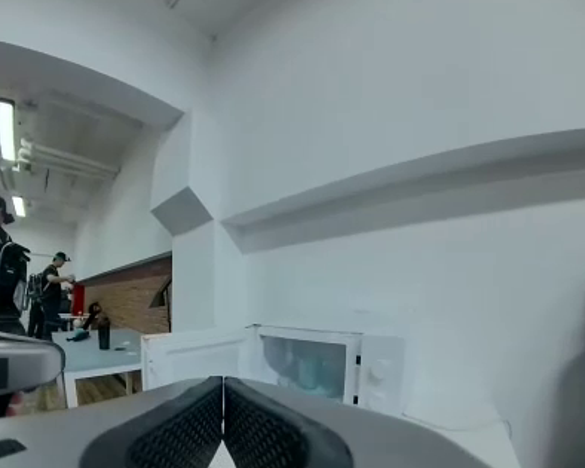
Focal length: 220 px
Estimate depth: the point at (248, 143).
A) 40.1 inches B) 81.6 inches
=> A) 40.1 inches
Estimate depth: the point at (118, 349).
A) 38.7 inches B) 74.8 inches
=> A) 38.7 inches
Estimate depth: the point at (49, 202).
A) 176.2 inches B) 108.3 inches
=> B) 108.3 inches
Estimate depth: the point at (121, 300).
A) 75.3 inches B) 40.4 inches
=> A) 75.3 inches
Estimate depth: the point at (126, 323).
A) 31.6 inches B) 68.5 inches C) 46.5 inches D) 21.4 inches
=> B) 68.5 inches
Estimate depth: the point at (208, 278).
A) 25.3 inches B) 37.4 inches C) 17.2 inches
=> B) 37.4 inches
